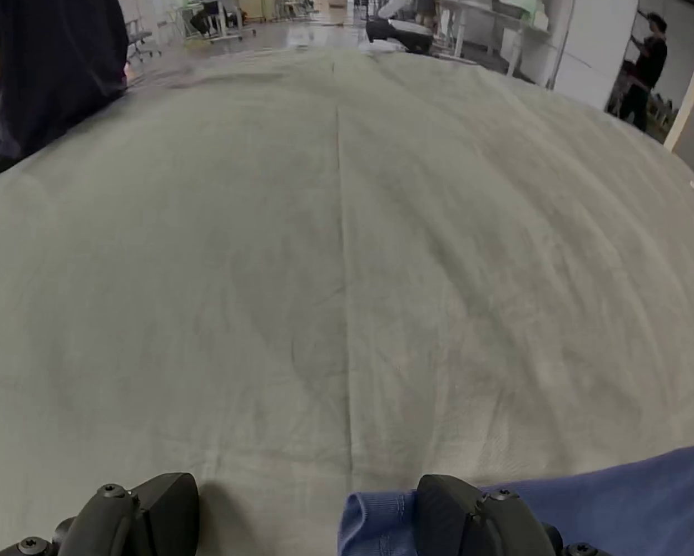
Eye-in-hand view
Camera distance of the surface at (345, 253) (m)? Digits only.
0.160
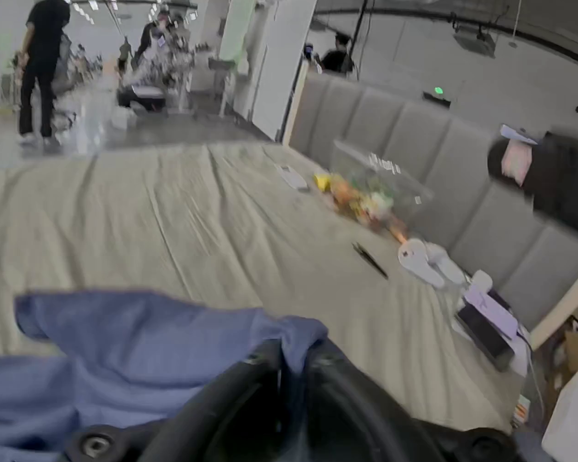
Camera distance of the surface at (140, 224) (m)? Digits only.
0.451
